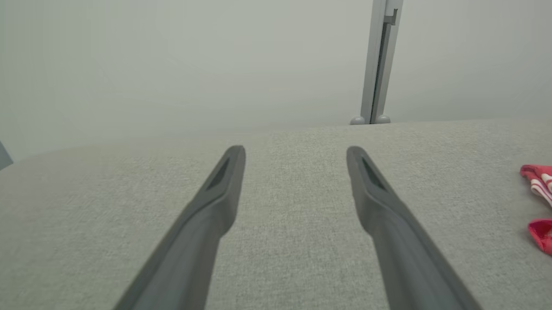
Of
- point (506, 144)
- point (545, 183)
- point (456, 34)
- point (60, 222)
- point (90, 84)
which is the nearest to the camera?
point (545, 183)

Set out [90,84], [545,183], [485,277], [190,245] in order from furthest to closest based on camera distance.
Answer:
[90,84] > [545,183] > [485,277] > [190,245]

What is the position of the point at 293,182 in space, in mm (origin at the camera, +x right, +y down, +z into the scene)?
(19, 28, 275)

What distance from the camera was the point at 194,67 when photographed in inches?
24.79

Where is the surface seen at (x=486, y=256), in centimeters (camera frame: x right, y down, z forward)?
(15.4, 7.5, 18.3)

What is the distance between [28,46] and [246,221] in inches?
28.34

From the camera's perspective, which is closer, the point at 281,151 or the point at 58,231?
the point at 58,231

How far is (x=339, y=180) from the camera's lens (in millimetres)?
271

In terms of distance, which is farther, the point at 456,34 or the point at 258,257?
the point at 456,34

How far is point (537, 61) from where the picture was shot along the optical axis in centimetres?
59.6

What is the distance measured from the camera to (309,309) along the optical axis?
6.74 inches

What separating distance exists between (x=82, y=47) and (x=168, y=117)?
0.235 meters

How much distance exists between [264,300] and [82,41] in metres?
0.694

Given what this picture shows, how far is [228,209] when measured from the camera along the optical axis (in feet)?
0.270

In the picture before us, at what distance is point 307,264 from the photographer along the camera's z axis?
0.196 metres

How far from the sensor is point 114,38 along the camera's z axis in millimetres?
598

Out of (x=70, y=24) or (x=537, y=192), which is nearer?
(x=537, y=192)

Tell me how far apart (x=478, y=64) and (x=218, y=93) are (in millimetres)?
663

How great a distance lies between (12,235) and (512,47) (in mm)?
954

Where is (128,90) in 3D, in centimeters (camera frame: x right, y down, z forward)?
(-35.6, -15.9, 66.3)

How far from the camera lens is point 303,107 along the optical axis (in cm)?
67.7

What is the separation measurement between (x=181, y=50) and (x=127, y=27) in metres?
0.118

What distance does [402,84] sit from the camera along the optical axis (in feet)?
2.116
